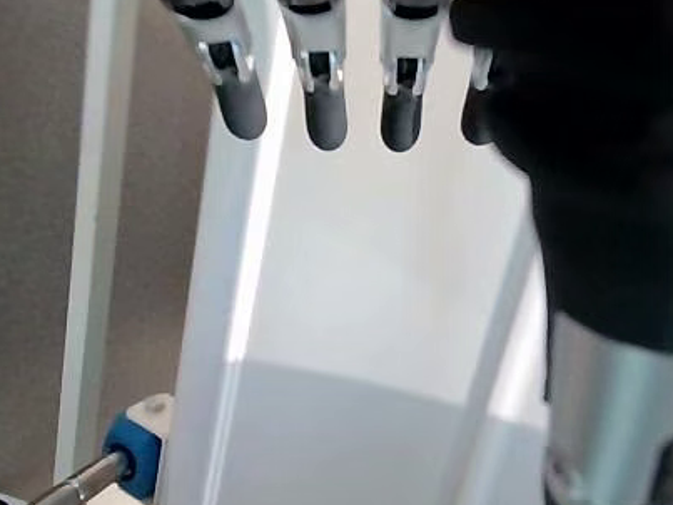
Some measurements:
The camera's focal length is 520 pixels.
Comparing the point at (561, 316) with the point at (403, 365), the object at greater depth is the point at (403, 365).
Between the point at (505, 464) and the point at (404, 97), the one closer to the camera is the point at (404, 97).
Along the optical axis, the point at (236, 335) is offset behind the point at (543, 209) by 0.21 m.
The distance between the lens and the point at (635, 457) is 0.07 m.
